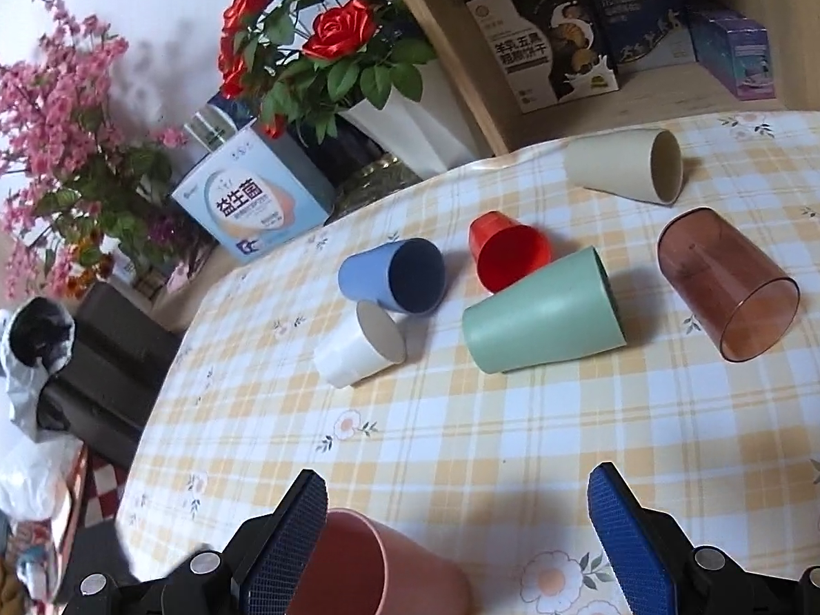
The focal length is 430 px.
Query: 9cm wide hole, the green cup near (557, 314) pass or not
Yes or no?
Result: Yes.
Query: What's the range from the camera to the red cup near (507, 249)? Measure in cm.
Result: 34.0
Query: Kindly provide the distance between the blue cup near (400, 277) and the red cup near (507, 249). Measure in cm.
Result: 10.3
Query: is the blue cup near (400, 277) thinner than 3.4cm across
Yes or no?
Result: No.
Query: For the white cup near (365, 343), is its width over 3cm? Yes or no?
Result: Yes.
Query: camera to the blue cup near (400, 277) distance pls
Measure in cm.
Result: 38.1
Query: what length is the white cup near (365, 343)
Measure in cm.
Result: 8.1
